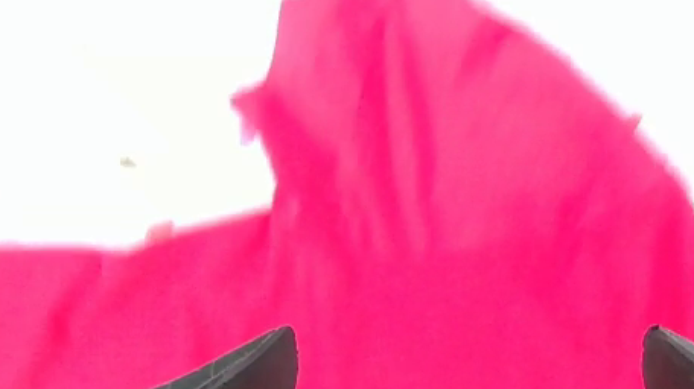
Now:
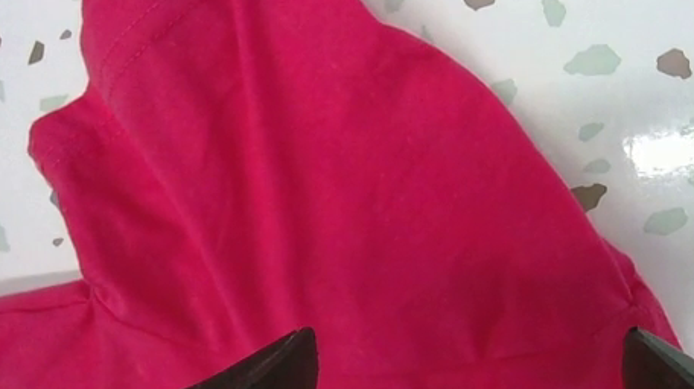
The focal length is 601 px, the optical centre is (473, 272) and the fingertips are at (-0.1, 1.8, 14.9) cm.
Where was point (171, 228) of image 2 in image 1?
[330, 155]
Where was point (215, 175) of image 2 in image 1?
[367, 112]
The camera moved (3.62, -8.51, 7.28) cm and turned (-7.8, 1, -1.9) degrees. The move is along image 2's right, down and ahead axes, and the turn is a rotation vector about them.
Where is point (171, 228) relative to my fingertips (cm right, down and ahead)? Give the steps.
Same point in image 1: (330, 155)
Lens distortion: small
Without the rotation = (330, 155) rotated by (7.8, -1, 1.9) degrees = (319, 61)
Shift in y = 61 - 228 = -167 px
Pixels from centre = 61 - 272 = -211 px
Depth = (focal length × move down - pixels from centre × move ahead) / shift = (601 × (-8.51) - (-211) × 7.28) / (-167) = (-5114.51 - (-1536.08)) / (-167) = -3578.43 / (-167) = 21.4 cm
Right of the camera ≈ -10.9 cm
Down from the camera ≈ -1.6 cm
From the fingertips = (right, down, depth) - fingertips = (-10.9, -1.6, 21.4) - (-0.1, 1.8, 14.9) = (-10.8, -3.4, 6.5) cm
Between the fingers? no
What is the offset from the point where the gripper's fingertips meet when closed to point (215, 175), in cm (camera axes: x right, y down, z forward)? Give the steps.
Same point in image 1: (367, 112)
Lens distortion: small
Without the rotation = (367, 112) rotated by (7.8, -1, 1.9) degrees = (358, 16)
Shift in y = 16 - 175 = -159 px
Pixels from centre = 16 - 272 = -256 px
Depth = (focal length × move down - pixels from centre × move ahead) / shift = (601 × (-8.51) - (-256) × 7.28) / (-159) = (-5114.51 - (-1863.68)) / (-159) = -3250.83 / (-159) = 20.4 cm
Right of the camera = (x - centre x) × depth / focal length = (215 - 473) × 20.4 / 601 = -8.8 cm
Down from the camera = (y - centre y) × depth / focal length = (175 - 272) × 20.4 / 601 = -3.3 cm
From the fingertips = (right, down, depth) - fingertips = (-8.8, -3.3, 20.4) - (-0.1, 1.8, 14.9) = (-8.7, -5.1, 5.5) cm
Between the fingers? no
